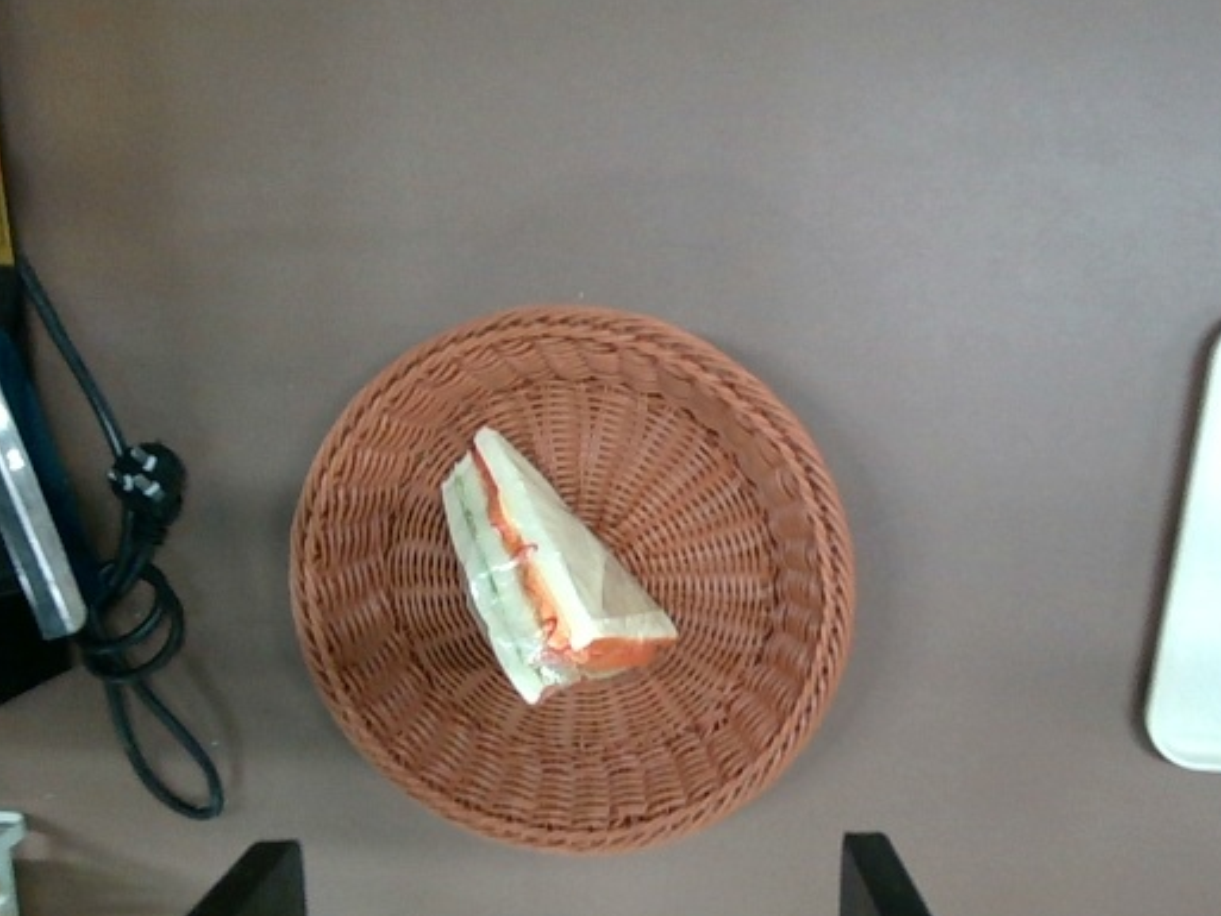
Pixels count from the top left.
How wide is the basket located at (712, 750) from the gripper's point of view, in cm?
Just about 29.0 cm.

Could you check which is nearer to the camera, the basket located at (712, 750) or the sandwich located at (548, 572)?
The sandwich is the nearer one.

